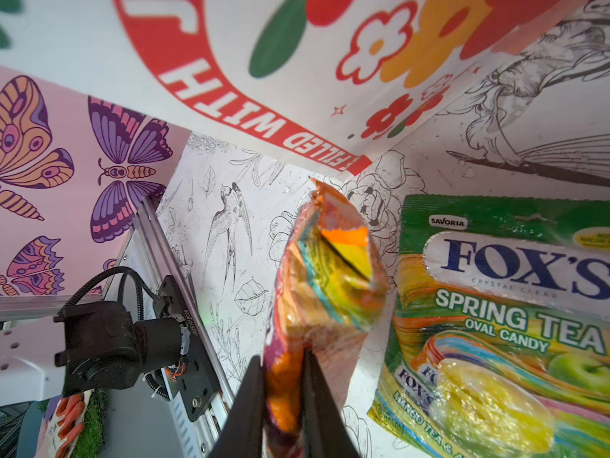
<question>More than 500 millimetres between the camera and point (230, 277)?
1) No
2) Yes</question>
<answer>1</answer>
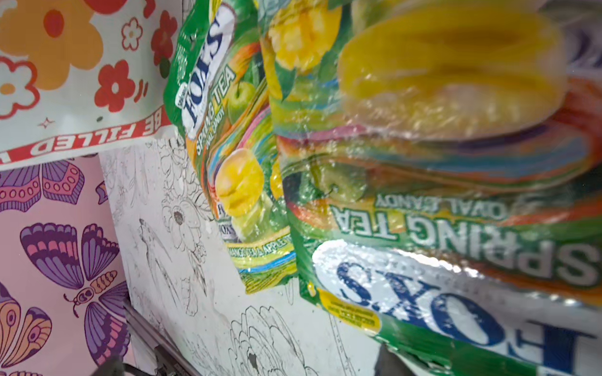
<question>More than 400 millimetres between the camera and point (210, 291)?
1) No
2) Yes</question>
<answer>1</answer>
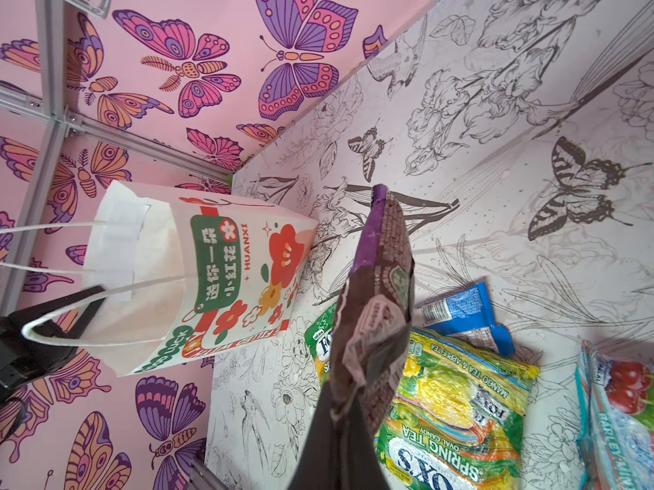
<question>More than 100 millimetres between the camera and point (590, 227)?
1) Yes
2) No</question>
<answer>1</answer>
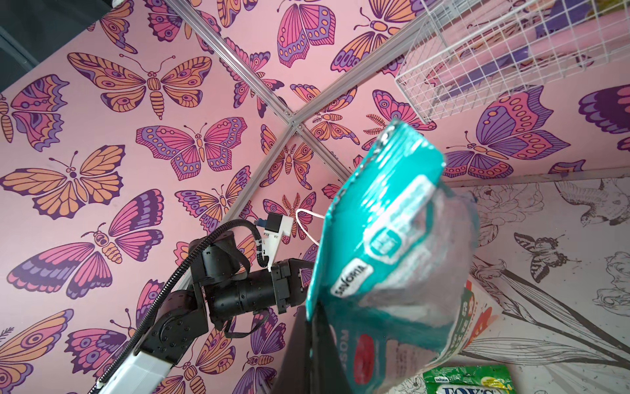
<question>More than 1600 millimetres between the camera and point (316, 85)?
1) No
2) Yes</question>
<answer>1</answer>
